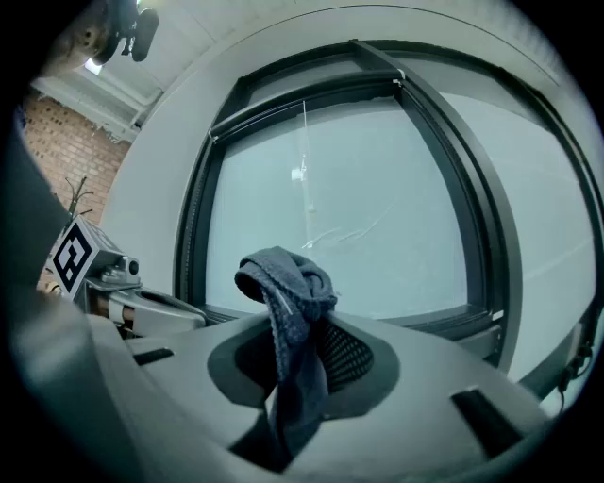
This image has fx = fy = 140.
The distance from the camera to point 259,236 exceeds that to point 404,262 by 129 mm.
